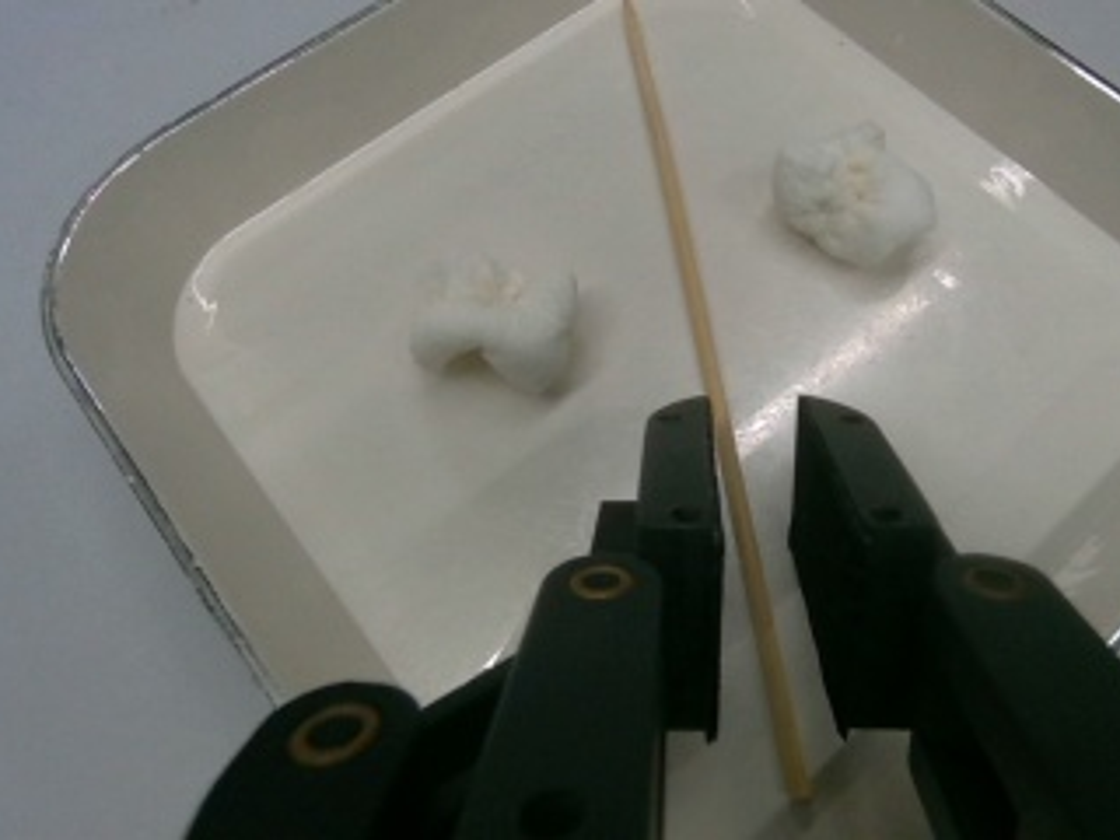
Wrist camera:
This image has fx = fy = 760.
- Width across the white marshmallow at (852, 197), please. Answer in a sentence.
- In reality, the white marshmallow at (852, 197) is 2.3 cm wide.
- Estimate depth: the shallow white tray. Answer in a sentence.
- Relative to the camera, the shallow white tray sits at a depth of 12.3 cm.
